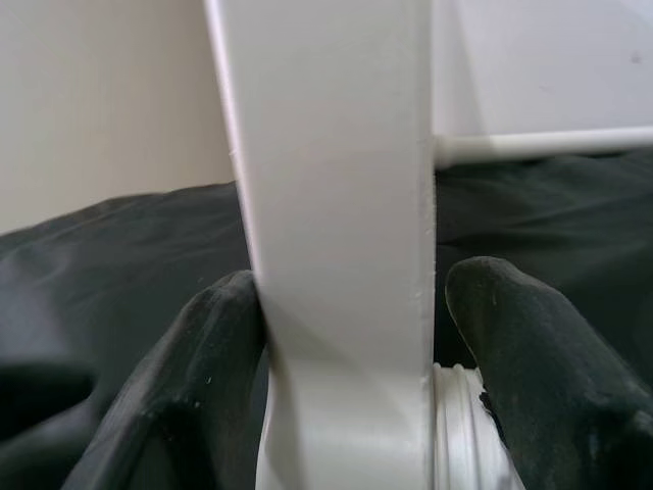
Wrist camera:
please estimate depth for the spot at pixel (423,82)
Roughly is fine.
The depth is 7 centimetres.
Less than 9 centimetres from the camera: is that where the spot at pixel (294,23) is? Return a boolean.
true
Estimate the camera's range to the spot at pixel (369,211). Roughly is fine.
8 centimetres, roughly.
